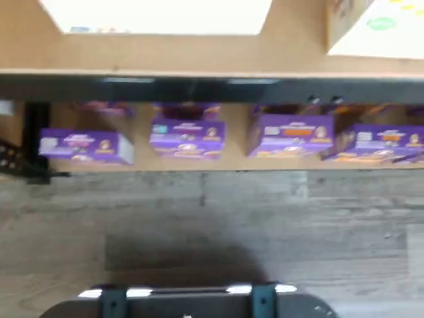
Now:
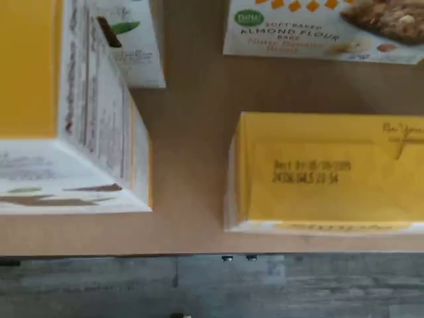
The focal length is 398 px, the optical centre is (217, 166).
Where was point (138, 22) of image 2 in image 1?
out of view
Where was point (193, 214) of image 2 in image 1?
[298, 40]
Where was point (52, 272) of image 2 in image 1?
[82, 191]
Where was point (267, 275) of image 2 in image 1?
[291, 195]
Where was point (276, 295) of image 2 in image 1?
[299, 214]
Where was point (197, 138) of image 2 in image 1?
out of view
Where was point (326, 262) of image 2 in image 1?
[347, 184]
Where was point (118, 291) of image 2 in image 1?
[147, 209]
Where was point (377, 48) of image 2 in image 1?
out of view
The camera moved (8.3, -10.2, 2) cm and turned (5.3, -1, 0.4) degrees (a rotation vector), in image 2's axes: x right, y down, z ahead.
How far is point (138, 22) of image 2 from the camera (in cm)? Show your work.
Same point in image 1: out of view, so can't triangulate
Depth ~ 22.0 cm
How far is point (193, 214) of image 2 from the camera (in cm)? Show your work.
Same point in image 1: (298, 40)
Lens distortion: small
Without the rotation = (298, 40) rotated by (-5.3, 1, -0.4) degrees = (302, 79)
Parallax in y = 79 - 214 = -135 px
Pixels from centre = 79 - 166 = -87 px
Depth = (focal length * move down - pixels from centre * move ahead) / parallax = (398 * (-10.2) - (-87) * 2) / (-135) = (-4059.6 - (-174)) / (-135) = -3885.6 / (-135) = 28.8 cm
